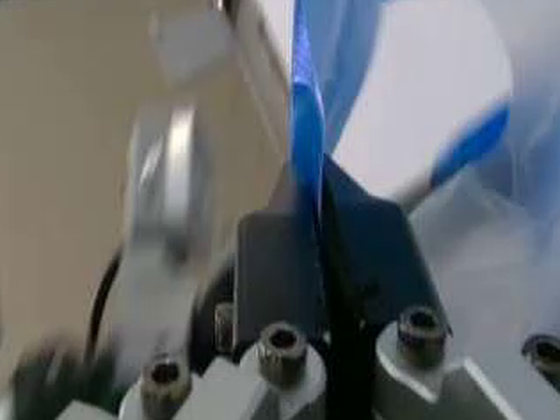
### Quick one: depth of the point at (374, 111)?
About 0.69 metres

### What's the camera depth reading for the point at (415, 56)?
About 0.60 metres

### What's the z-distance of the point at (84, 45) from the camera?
About 2.21 metres

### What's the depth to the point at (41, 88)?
About 2.16 metres

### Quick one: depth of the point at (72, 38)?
About 2.20 metres

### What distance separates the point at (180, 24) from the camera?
About 2.28 metres

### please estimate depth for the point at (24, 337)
About 2.00 metres

